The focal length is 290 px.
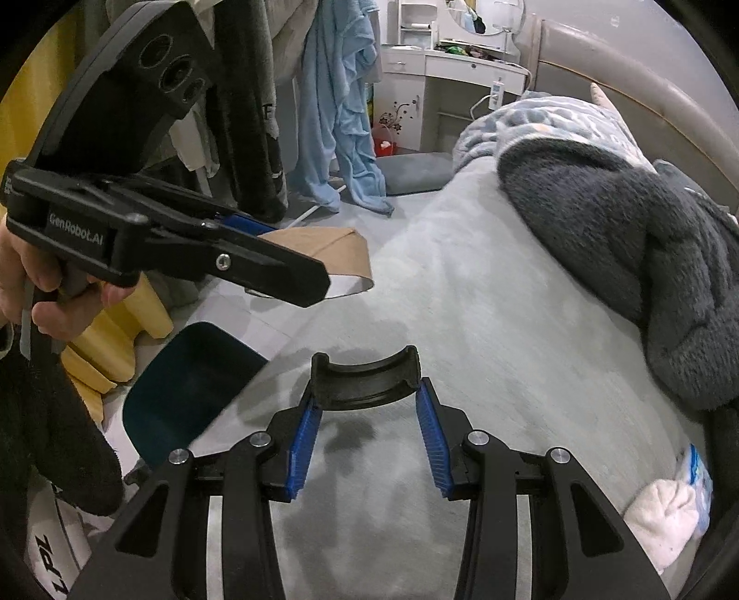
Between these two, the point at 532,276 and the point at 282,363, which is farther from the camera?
the point at 532,276

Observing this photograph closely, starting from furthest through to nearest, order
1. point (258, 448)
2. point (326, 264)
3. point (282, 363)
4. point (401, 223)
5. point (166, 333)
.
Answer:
point (401, 223) → point (166, 333) → point (282, 363) → point (326, 264) → point (258, 448)

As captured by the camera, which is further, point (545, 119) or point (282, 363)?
point (545, 119)

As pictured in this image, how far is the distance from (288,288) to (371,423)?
0.289 ft

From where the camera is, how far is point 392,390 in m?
0.113

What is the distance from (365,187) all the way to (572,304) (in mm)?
1074

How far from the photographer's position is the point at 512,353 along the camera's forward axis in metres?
0.163

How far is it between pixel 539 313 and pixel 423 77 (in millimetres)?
1419

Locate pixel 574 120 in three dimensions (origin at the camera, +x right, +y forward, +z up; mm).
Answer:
(528, 458, 491)

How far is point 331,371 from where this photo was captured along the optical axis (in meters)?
0.115

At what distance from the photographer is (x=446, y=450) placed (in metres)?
0.071

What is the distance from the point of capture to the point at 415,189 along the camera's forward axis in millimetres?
1163

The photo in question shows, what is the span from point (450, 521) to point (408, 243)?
0.728 ft

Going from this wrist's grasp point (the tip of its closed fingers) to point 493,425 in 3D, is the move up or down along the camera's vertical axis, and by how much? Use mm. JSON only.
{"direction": "down", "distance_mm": 25}

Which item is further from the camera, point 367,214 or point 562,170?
point 367,214

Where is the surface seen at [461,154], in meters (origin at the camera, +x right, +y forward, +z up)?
(0.206, 0.542, 0.351)

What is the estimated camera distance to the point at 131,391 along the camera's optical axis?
0.296 meters

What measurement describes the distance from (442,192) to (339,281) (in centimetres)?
32.3

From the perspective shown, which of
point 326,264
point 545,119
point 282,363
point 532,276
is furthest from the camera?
point 545,119

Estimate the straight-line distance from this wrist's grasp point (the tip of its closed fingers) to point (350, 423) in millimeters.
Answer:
28

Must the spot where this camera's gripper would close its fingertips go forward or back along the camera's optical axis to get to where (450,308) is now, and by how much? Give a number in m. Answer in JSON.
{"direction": "forward", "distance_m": 0.061}

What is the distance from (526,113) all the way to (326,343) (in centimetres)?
58.6

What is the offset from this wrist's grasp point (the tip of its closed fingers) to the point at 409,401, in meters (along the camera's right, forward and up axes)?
(0.021, 0.019, -0.013)

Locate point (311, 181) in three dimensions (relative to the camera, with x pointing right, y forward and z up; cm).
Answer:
(-21.4, 96.4, 48.2)

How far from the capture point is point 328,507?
11.0cm

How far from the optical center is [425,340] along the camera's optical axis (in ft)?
0.573

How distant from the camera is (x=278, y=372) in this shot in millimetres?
177
